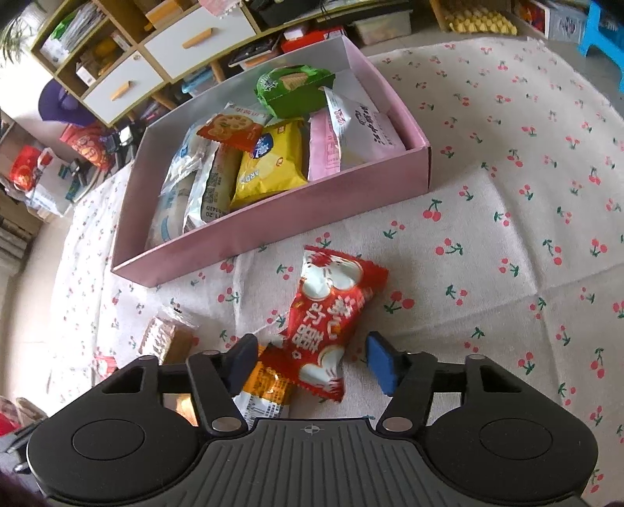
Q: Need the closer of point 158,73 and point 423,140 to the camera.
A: Pretty sure it's point 423,140.
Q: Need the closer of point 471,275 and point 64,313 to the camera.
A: Pretty sure it's point 471,275.
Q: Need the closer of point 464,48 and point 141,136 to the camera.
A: Pretty sure it's point 464,48.
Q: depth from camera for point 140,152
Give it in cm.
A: Around 26.0 cm.
